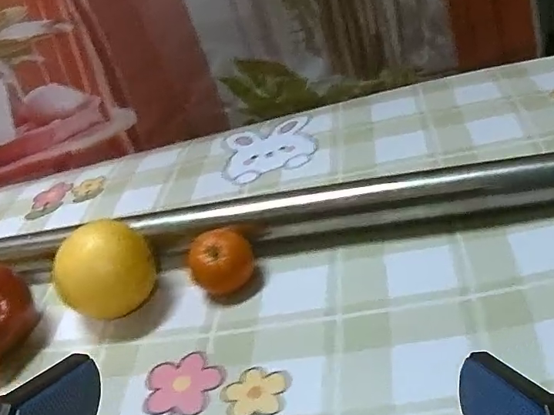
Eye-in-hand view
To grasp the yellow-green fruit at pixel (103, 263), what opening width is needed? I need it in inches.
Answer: 2
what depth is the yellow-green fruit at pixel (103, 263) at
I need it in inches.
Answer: 12
